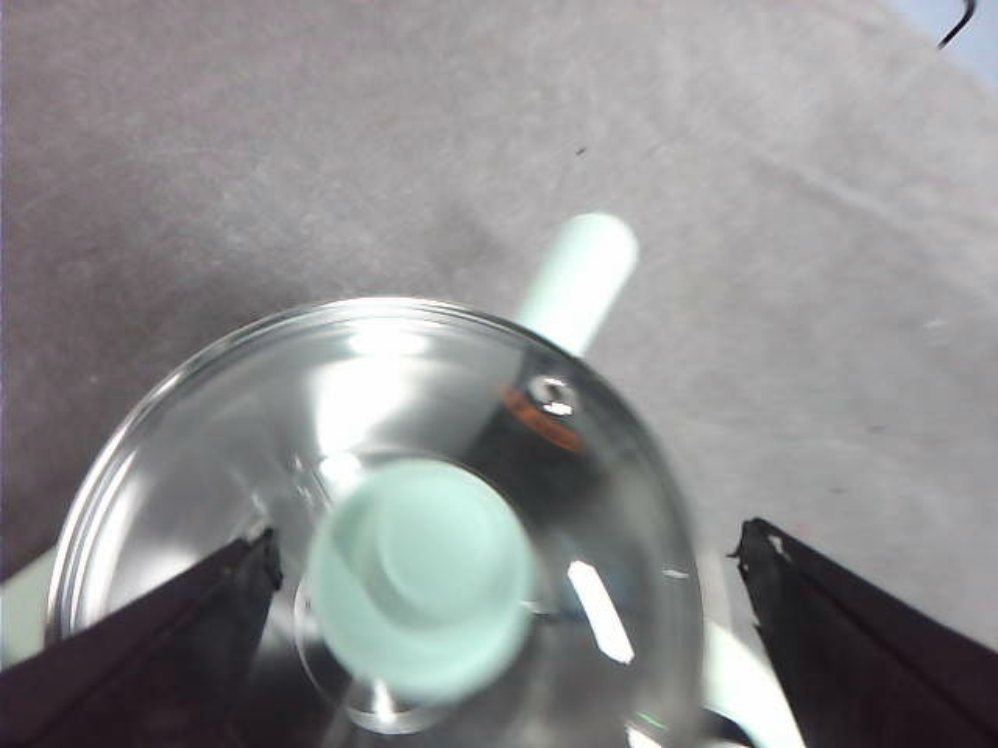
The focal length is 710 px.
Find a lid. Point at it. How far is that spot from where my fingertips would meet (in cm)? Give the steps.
Where the fingertips would meet: pixel (516, 544), depth ≈ 12.3 cm
Lid: pixel (371, 421), depth ≈ 20.3 cm
Ahead = object depth - fingertip depth = 20.3 - 12.3 = 8.0 cm
Right of the fingertips ≈ -4.1 cm
Down from the fingertips ≈ -1.6 cm
Total distance = √(ahead² + right² + down²) = √(8.0² + (-4.1)² + (-1.6)²) = 9.1 cm
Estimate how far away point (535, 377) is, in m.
0.22
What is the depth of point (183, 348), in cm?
33.1
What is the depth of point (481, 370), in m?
0.22
